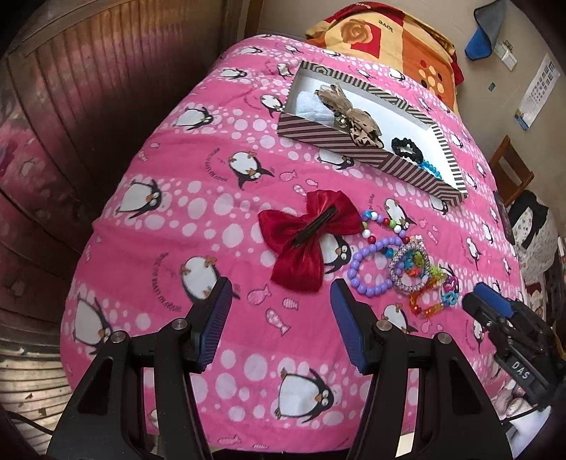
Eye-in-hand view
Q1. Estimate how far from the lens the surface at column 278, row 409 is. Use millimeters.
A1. 132

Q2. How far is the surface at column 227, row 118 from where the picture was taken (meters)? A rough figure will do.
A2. 0.25

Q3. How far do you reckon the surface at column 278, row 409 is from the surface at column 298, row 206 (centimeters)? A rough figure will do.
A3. 19

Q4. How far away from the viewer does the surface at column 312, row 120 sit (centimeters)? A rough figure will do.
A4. 23

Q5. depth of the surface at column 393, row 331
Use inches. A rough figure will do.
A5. 3

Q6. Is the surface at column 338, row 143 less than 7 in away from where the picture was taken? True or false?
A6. false

